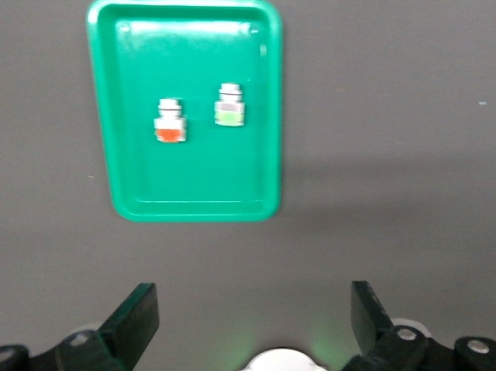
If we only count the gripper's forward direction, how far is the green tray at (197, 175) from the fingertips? The green tray at (197, 175) is 38.8cm ahead.
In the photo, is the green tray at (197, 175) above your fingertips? Yes.
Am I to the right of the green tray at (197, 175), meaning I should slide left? Yes.
